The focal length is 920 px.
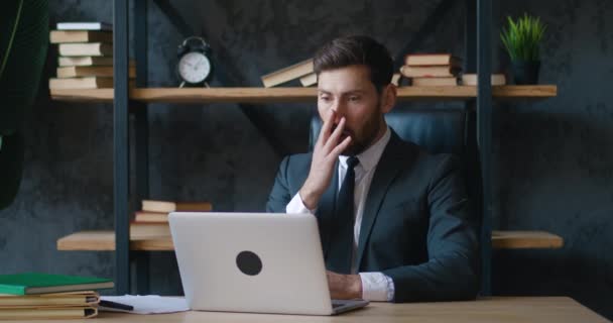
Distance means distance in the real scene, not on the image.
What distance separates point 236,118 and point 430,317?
1.83 metres

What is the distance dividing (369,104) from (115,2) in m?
0.99

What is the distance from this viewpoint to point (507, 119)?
3.24 meters

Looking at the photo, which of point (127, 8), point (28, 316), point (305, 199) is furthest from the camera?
point (127, 8)

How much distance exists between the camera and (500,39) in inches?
127

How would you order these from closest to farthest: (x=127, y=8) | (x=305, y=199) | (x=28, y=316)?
(x=28, y=316) → (x=305, y=199) → (x=127, y=8)

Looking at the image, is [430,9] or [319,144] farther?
[430,9]

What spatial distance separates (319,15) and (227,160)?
614 mm

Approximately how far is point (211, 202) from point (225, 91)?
22.0 inches

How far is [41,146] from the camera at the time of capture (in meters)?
3.31

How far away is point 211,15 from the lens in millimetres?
3303

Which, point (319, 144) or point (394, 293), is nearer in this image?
point (394, 293)

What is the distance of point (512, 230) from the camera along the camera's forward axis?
323cm

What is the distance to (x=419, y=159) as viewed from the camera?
7.31ft

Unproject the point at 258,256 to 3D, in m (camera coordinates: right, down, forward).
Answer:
(-0.08, 0.16, 1.59)

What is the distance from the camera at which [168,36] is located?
329cm

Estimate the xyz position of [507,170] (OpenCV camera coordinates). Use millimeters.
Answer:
(709, 30, 3234)

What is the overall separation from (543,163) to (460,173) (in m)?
1.13

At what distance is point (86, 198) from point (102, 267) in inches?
10.3

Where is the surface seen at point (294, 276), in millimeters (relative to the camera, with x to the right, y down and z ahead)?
(-20, 196, 1574)

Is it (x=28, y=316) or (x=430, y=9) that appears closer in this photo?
(x=28, y=316)

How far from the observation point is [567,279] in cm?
326

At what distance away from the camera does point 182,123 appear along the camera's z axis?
330 cm
